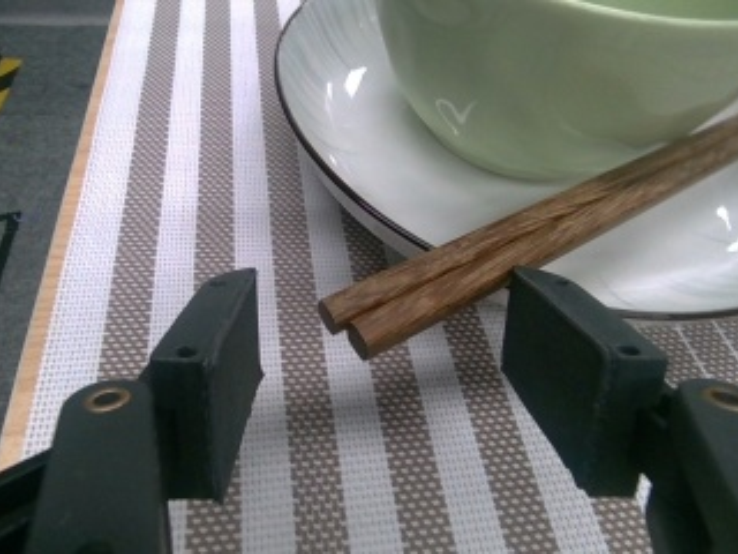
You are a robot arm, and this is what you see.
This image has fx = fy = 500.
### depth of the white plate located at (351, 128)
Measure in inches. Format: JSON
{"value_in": 6.8}

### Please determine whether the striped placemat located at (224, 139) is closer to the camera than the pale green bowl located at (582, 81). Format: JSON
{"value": false}

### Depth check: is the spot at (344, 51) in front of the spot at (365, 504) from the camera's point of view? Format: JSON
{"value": false}

